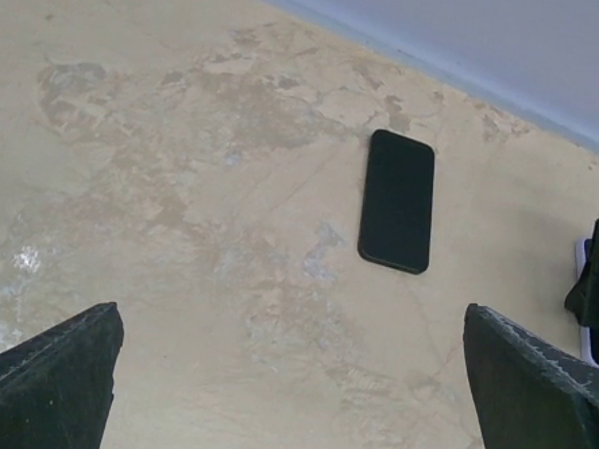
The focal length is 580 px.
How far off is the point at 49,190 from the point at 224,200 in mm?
139

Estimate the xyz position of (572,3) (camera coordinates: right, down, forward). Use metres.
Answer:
(0.281, -0.227, 0.579)

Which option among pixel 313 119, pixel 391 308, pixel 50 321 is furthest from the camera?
pixel 313 119

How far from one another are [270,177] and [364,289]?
133mm

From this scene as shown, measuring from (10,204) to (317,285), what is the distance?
0.251 meters

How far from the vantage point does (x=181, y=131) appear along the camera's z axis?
1.716ft

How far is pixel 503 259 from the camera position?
58.5cm

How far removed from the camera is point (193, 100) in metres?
0.541

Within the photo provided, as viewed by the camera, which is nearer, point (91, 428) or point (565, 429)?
point (565, 429)

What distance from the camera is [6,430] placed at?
9.4 centimetres

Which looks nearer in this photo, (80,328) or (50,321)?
(80,328)

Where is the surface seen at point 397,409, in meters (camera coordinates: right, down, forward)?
(0.082, 0.154, 0.479)

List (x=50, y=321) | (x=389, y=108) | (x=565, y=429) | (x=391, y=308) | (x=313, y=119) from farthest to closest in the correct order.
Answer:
1. (x=389, y=108)
2. (x=313, y=119)
3. (x=391, y=308)
4. (x=50, y=321)
5. (x=565, y=429)

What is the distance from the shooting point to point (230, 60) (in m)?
0.576

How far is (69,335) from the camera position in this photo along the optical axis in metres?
0.119

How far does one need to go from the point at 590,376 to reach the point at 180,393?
0.375 m

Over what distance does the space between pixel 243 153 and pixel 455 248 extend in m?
0.227

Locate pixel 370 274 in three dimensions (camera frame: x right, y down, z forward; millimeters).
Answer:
(65, 45, 525)

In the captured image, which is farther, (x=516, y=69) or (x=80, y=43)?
(x=516, y=69)

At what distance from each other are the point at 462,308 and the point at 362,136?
0.197 m

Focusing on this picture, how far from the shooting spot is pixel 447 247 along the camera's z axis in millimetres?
566

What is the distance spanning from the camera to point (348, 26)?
653 mm

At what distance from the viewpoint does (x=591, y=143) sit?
712 millimetres
